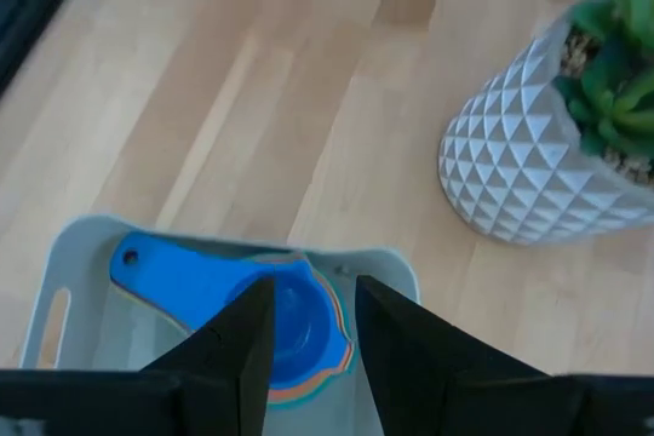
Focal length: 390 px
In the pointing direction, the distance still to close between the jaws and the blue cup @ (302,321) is 4 in.
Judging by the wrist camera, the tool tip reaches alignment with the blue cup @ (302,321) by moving down.
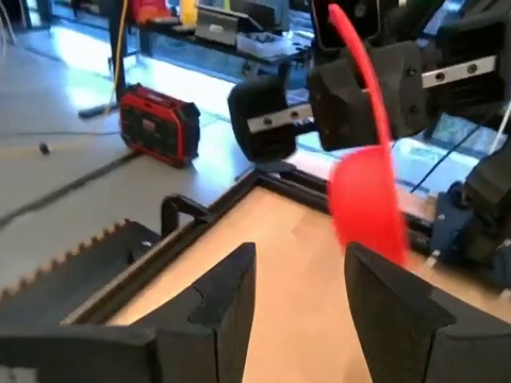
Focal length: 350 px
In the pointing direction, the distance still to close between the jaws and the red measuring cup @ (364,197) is 2 in.
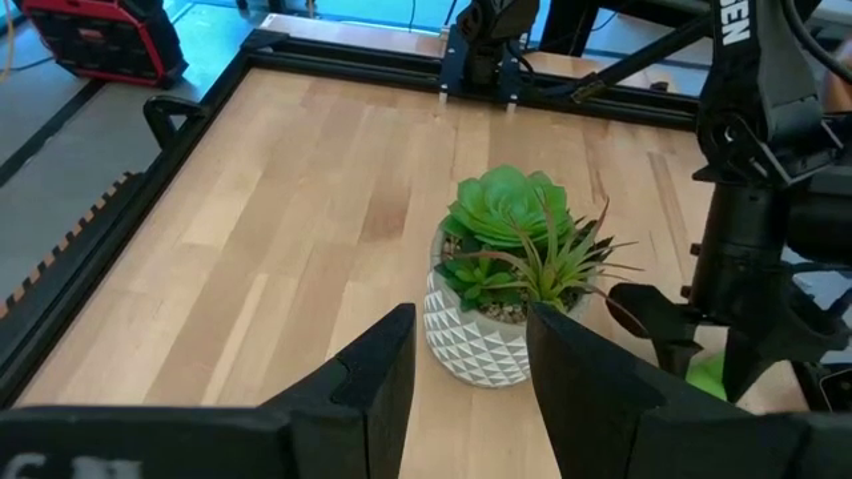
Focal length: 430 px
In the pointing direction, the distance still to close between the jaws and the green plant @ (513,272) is 7 in.
